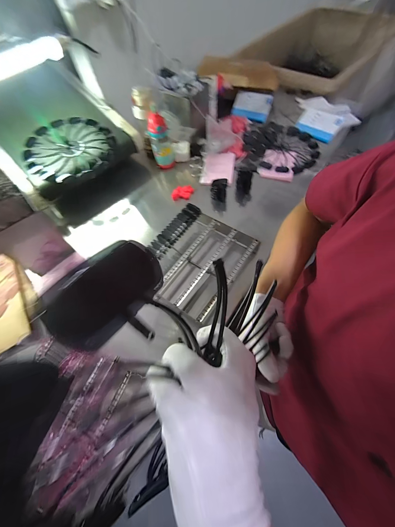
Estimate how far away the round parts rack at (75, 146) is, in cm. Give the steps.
Edges: (24, 163), (114, 135)
Physical span ≈ 36.4 cm
Span in the image = √((114 - 24)² + (163 - 135)²) = 94 px
Focal length ≈ 220 px
Distance from the camera = focal length × physical span / span in the image = 220 × 36.4 / 94 = 85.2 cm
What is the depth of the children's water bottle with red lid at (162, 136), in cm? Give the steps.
Edges: (152, 110), (167, 169)
Physical span ≈ 24.8 cm
Span in the image = √((167 - 152)² + (169 - 110)²) = 61 px
Distance from the camera = focal length × physical span / span in the image = 220 × 24.8 / 61 = 89.4 cm
